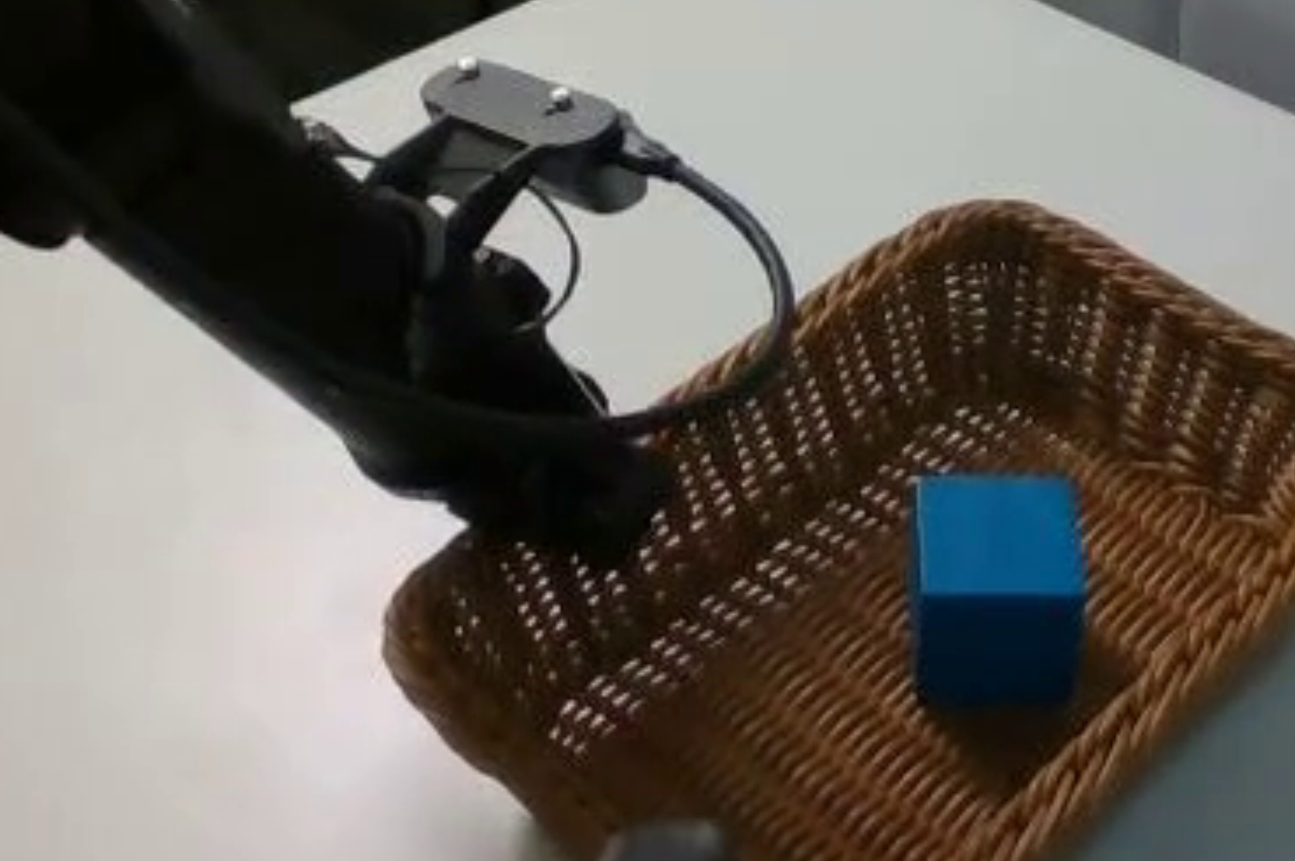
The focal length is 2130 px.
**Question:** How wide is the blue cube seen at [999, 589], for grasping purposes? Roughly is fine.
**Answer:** 5 centimetres

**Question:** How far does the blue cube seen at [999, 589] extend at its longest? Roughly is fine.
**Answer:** 7 centimetres

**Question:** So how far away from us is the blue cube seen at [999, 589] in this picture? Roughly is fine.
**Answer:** 64 centimetres

